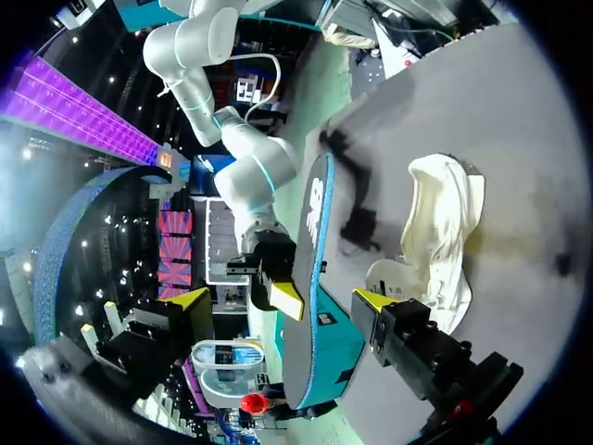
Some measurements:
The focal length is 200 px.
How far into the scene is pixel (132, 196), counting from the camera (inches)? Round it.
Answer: 192 inches
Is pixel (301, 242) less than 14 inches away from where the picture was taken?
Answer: Yes
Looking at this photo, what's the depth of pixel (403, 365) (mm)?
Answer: 48 millimeters
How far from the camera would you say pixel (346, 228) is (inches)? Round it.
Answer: 21 inches
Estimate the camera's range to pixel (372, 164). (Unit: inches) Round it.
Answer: 17 inches
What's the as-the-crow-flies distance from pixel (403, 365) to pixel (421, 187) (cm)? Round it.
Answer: 24 centimeters
